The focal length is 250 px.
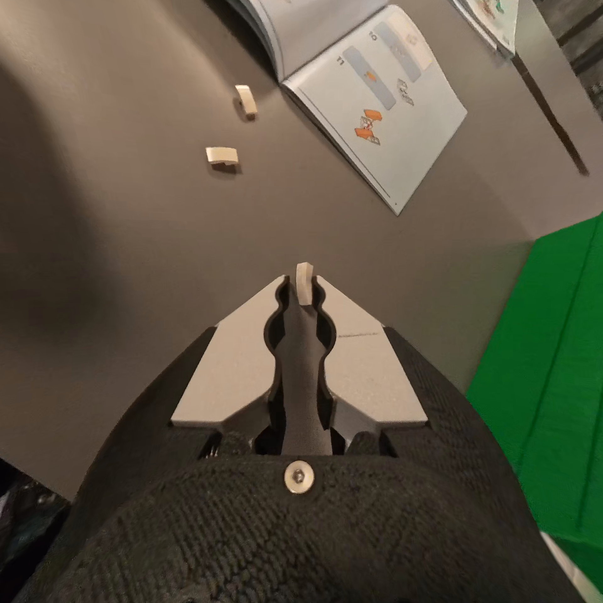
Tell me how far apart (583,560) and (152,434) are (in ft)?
0.714

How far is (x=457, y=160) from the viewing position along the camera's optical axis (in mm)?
247

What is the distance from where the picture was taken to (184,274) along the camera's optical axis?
134mm

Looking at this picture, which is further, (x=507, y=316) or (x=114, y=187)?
(x=507, y=316)

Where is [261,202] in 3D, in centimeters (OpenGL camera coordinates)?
(-2.5, 6.2, -15.8)

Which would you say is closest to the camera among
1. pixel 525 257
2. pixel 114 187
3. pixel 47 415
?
pixel 47 415

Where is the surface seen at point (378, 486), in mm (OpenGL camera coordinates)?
(15, -36, -49)

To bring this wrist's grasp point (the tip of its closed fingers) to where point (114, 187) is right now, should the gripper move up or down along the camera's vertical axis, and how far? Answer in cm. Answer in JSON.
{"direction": "up", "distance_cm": 4.4}

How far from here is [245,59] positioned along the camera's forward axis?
16.8 cm

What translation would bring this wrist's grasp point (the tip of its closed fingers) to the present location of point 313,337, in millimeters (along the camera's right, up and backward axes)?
(8, -36, -5)

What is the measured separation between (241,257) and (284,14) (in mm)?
158

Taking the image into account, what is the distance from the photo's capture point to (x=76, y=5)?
5.19 inches

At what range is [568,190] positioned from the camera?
335 millimetres

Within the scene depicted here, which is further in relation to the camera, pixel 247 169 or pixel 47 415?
pixel 247 169

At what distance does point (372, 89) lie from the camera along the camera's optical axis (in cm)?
20.6

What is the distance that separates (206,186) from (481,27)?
1.336 ft

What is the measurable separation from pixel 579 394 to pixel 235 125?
0.255 m

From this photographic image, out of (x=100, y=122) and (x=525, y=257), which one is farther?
(x=525, y=257)

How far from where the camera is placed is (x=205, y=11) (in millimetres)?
161

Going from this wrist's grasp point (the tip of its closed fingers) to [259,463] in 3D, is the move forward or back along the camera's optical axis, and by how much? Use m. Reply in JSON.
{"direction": "back", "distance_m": 0.101}

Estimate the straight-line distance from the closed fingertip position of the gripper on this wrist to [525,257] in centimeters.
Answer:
26.6

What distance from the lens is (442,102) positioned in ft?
0.808

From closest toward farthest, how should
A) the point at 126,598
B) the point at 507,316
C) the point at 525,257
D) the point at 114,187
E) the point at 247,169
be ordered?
the point at 126,598
the point at 114,187
the point at 247,169
the point at 507,316
the point at 525,257

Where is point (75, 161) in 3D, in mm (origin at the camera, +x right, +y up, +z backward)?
(-109, 68, -122)

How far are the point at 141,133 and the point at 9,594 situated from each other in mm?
342

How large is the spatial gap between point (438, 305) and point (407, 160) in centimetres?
12.4

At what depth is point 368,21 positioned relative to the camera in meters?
0.218
